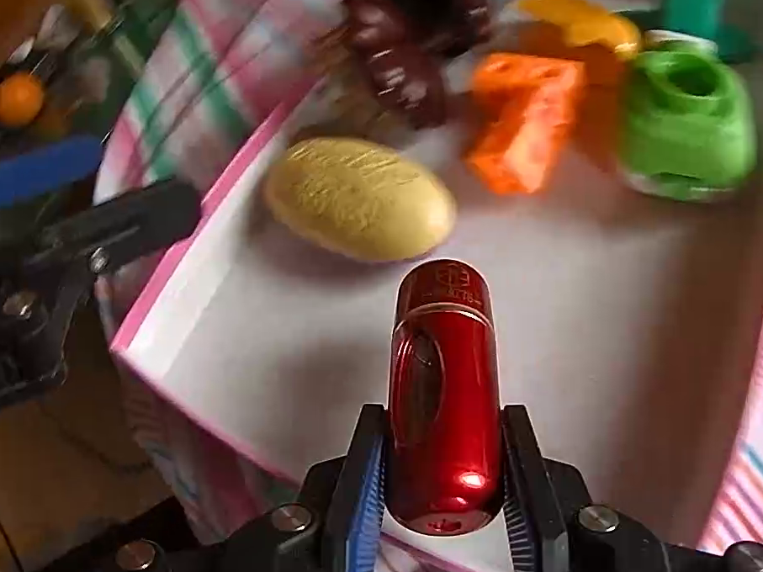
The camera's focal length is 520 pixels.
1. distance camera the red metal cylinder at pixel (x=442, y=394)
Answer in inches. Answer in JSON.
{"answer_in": 4.3}
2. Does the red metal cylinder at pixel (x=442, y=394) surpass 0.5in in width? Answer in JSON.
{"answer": true}
